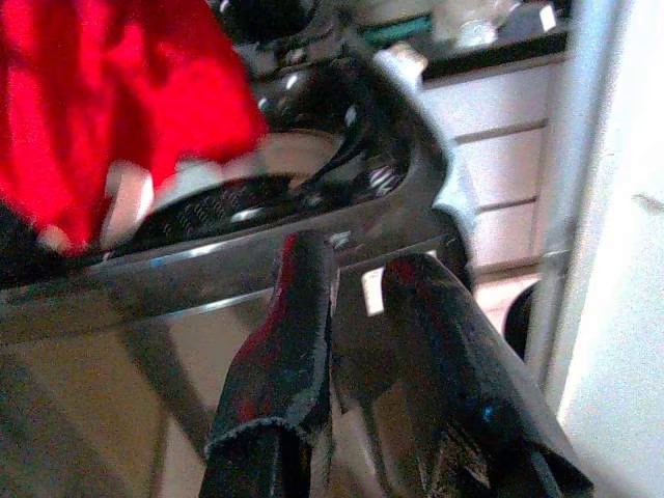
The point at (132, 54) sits 0.30 m from the camera.
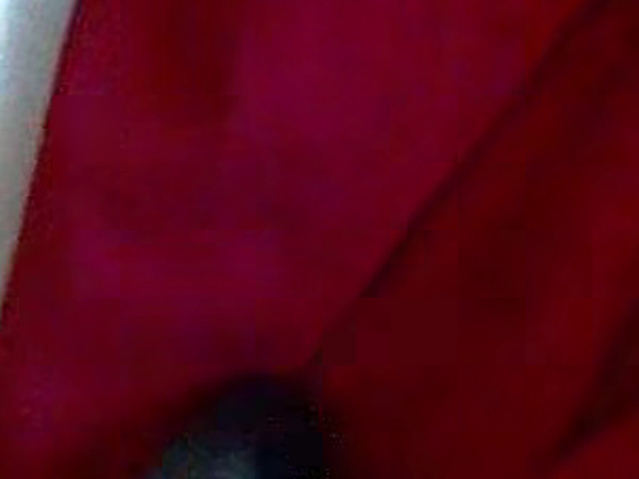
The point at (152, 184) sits 0.09 m from the camera.
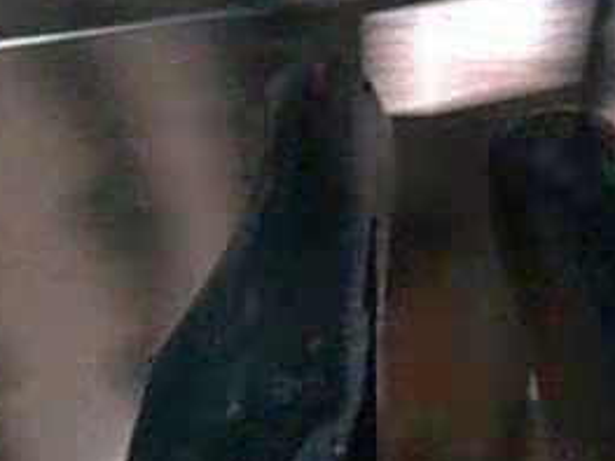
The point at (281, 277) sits 0.07 m from the camera.
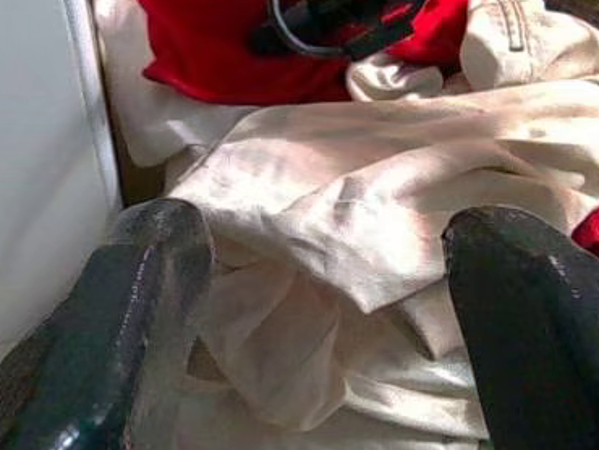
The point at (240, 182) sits 0.30 m from the camera.
